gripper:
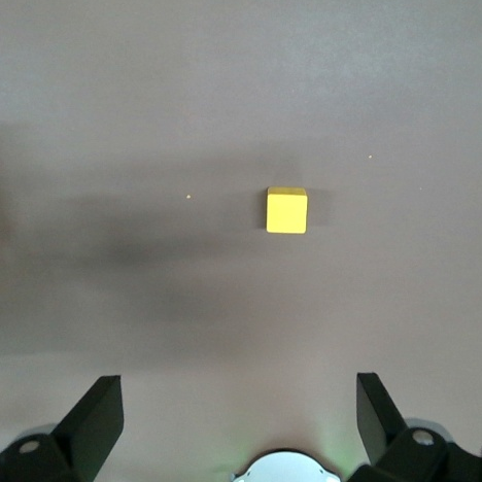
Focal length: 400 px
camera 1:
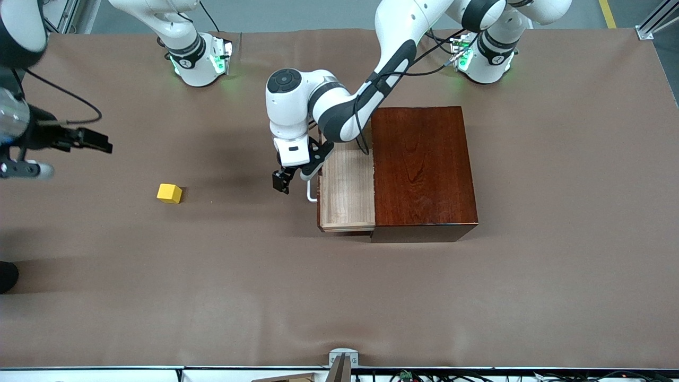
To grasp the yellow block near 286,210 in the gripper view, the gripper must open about 51 mm.
